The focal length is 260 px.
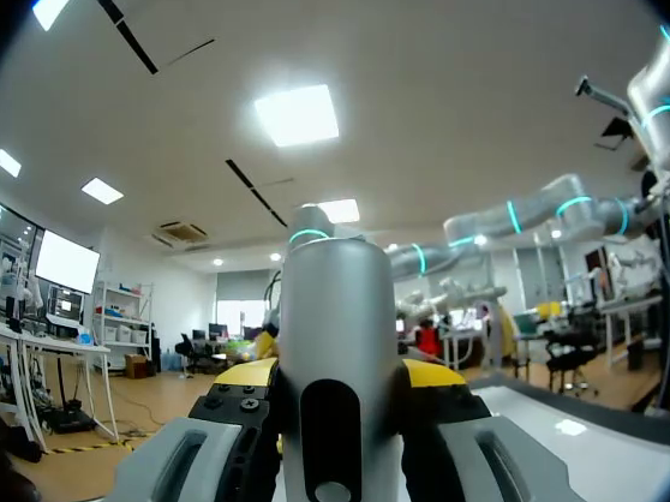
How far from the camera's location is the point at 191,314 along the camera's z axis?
536.2cm

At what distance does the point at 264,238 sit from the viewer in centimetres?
446.2

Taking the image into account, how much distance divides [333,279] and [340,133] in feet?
7.755

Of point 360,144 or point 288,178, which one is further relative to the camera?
point 288,178

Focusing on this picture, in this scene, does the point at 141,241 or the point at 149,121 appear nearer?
the point at 149,121

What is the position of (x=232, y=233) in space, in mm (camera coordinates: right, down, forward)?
(-1788, -303, 4178)

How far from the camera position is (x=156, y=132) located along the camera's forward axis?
1.782 metres

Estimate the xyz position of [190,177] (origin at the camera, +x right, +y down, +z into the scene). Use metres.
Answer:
(-1.690, -0.858, 2.535)

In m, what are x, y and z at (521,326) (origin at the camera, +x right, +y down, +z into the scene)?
(1.858, 0.753, 1.963)

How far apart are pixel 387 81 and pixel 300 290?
2.054 metres

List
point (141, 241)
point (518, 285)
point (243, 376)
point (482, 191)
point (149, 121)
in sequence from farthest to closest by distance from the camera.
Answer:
point (518, 285)
point (141, 241)
point (482, 191)
point (149, 121)
point (243, 376)

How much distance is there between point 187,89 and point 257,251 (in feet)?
11.940

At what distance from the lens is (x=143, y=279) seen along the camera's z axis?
160.91 inches

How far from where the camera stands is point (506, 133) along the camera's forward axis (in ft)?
6.550

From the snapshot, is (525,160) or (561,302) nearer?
(525,160)

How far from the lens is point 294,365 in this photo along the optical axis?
0.087m

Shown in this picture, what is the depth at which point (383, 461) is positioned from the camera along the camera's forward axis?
0.234 feet

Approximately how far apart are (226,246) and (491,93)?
15.524ft

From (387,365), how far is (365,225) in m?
4.095

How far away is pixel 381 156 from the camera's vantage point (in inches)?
99.21

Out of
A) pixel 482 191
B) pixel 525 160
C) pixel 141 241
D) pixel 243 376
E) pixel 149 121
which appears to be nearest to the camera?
pixel 243 376

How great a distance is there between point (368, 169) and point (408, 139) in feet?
2.034

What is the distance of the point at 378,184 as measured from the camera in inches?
119.10
